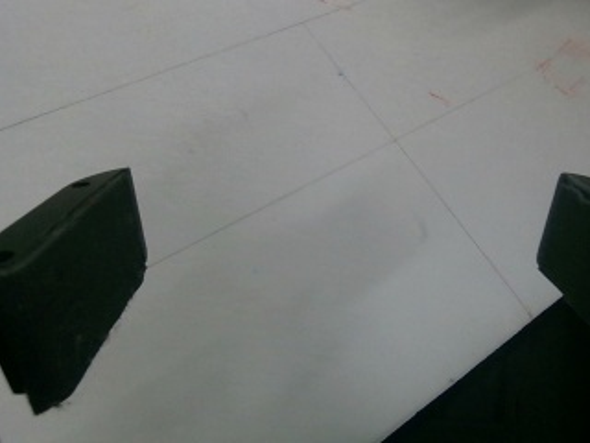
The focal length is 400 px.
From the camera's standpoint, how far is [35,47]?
0.211 m

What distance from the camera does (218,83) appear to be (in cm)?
21.3

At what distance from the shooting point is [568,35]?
0.253 meters

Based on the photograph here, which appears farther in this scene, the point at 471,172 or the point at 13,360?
the point at 471,172

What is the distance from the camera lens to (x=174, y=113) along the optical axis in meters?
0.203

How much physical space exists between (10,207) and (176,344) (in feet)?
0.307

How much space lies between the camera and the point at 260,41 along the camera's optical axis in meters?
0.226

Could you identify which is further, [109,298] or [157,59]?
[157,59]

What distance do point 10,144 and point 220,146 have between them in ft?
0.307

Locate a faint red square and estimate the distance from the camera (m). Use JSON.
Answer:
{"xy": [568, 65], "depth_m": 0.243}

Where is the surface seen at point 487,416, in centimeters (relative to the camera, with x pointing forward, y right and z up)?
(16.0, 7.9, -8.0)

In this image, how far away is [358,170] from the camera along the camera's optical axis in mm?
200

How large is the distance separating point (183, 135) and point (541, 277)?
0.613 feet

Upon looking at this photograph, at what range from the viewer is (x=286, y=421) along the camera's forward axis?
154 mm

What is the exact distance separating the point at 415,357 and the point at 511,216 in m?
0.089

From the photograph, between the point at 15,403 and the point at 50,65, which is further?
the point at 50,65

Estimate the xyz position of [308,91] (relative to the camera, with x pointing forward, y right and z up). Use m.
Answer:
(0.216, 0.008, 0.070)

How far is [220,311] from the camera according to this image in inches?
6.60
